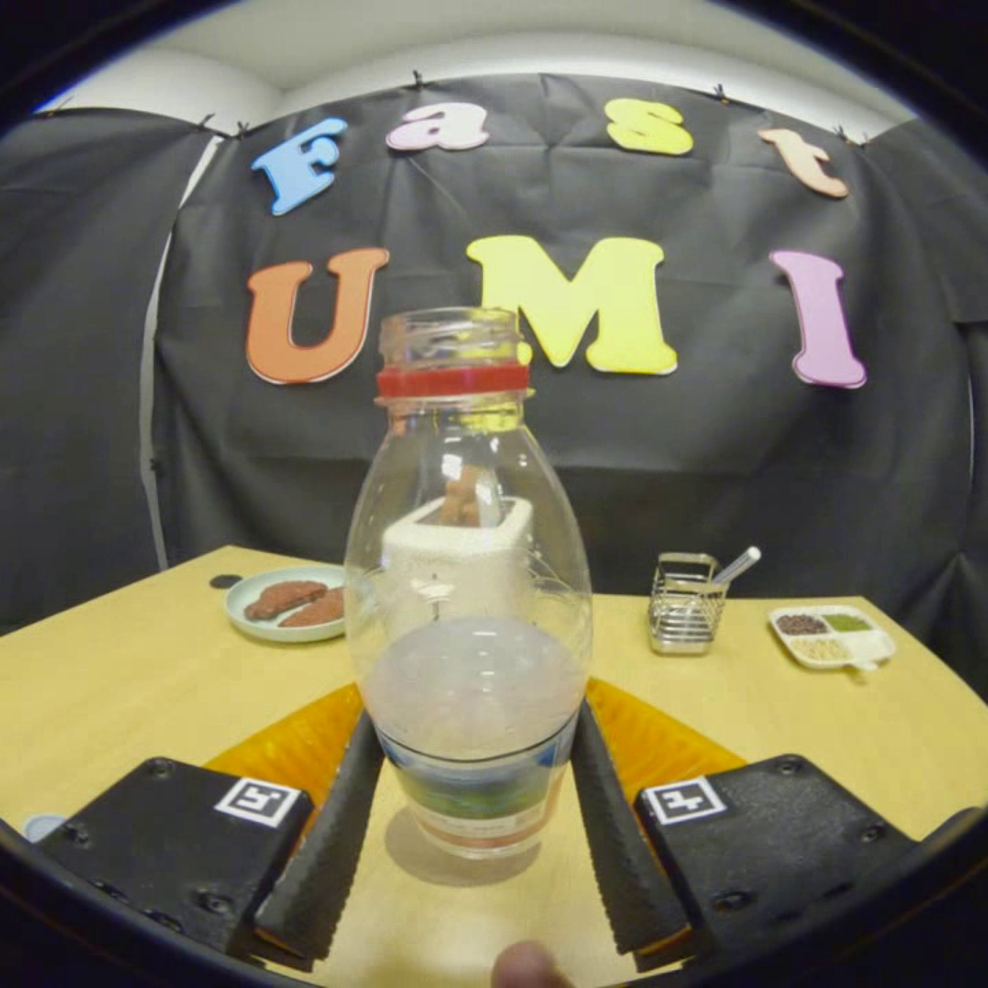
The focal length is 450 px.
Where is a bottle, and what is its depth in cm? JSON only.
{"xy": [469, 633], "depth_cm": 8.9}
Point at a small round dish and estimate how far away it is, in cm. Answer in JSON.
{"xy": [324, 574], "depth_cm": 62.9}
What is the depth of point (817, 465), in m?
0.573
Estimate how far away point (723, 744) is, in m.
0.283
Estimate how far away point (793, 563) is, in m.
0.606
